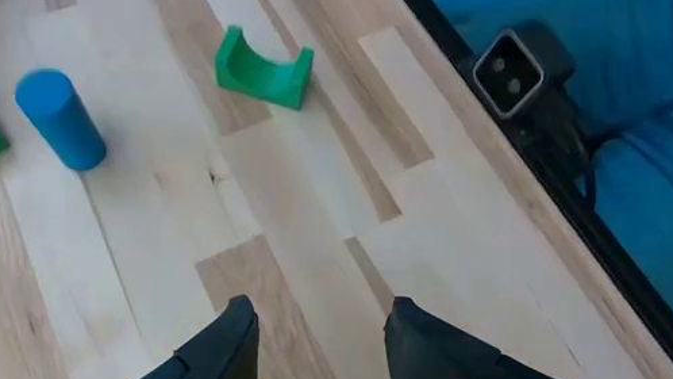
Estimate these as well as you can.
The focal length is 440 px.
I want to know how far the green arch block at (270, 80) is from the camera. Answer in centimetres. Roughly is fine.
30 centimetres.
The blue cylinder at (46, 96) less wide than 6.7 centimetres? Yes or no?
Yes.
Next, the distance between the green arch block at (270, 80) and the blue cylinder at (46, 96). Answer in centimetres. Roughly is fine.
14 centimetres.
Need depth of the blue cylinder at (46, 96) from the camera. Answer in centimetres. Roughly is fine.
23 centimetres.
